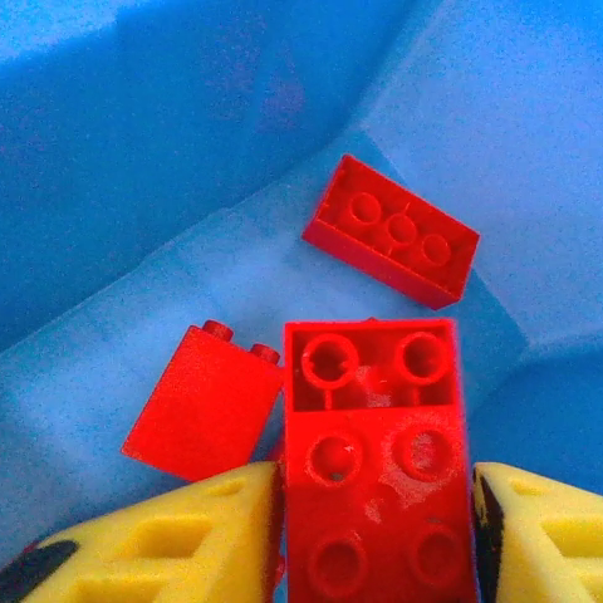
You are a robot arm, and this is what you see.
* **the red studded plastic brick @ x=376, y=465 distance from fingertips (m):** 0.014
